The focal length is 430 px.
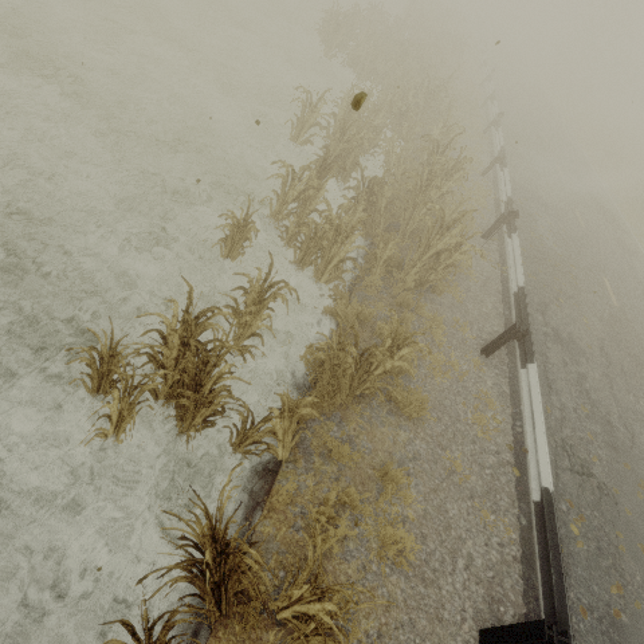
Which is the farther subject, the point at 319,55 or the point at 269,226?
the point at 319,55

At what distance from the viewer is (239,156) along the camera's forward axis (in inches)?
416

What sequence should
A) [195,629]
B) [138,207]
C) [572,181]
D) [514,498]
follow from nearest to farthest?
[195,629] < [514,498] < [138,207] < [572,181]

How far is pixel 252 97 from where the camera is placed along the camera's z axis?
1317cm

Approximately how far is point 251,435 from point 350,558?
1803 millimetres

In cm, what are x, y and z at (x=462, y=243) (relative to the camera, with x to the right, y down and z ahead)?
(269, -155, 861)

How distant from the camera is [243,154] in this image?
10708mm

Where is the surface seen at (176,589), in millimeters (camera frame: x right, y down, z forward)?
(-1527, 2761, 4482)

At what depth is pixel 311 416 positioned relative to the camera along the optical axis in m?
6.27

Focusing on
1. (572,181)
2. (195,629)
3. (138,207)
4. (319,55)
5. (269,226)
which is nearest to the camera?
(195,629)

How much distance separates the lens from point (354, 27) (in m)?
21.0

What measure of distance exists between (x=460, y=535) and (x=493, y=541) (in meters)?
0.54

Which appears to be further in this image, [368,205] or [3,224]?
[368,205]

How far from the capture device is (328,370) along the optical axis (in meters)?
6.17

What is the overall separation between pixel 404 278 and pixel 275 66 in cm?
1184

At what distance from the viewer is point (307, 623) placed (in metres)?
4.18

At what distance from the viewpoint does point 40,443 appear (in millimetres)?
4627

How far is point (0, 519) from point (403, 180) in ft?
36.5

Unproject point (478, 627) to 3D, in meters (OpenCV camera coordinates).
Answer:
(1.80, 3.58, 5.49)

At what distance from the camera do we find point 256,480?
18.0 ft

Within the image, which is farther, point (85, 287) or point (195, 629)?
point (85, 287)
